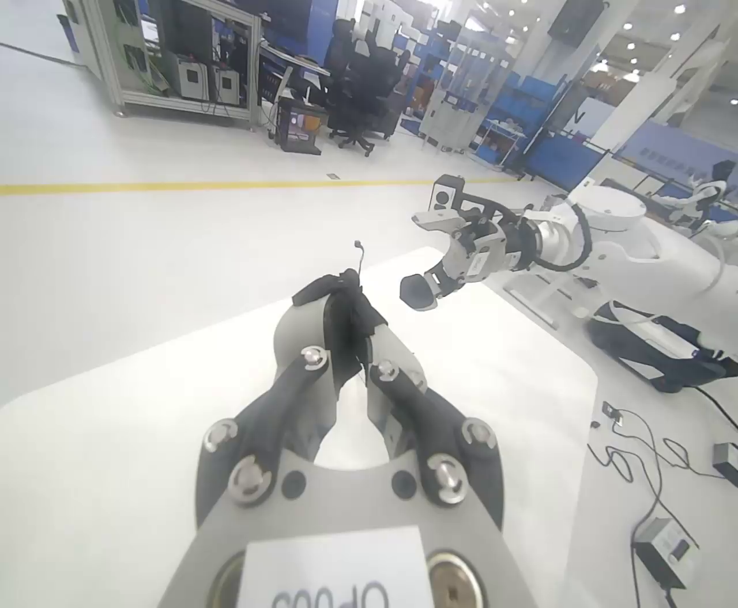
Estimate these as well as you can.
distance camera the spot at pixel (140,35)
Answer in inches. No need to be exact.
Approx. 80 in.

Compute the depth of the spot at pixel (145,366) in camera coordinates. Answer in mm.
Approx. 366 mm.

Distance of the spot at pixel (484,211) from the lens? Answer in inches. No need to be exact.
Approx. 14 in.

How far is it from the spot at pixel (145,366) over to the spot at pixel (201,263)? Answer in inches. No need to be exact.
Approx. 47 in.

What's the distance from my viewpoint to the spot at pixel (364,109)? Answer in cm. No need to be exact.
Approx. 333 cm.

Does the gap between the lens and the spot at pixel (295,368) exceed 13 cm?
No.

